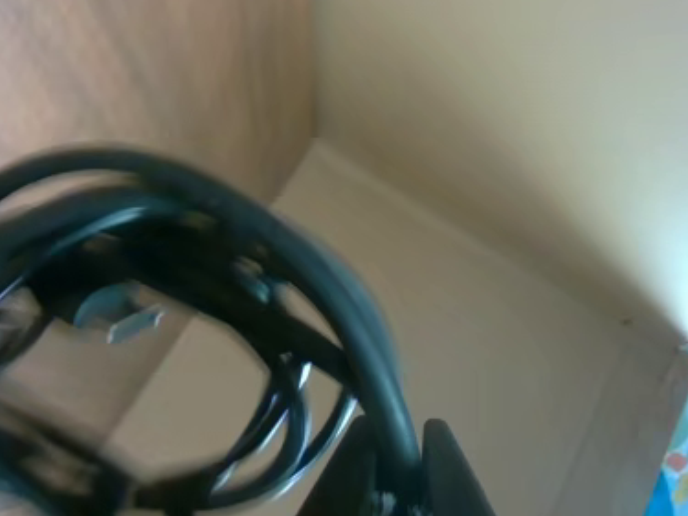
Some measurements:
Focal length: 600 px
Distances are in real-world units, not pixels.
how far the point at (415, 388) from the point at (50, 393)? around 51.3 cm
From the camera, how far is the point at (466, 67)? around 61.8 cm
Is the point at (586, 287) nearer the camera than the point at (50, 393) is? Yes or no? no
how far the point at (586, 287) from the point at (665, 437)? around 27.4 cm
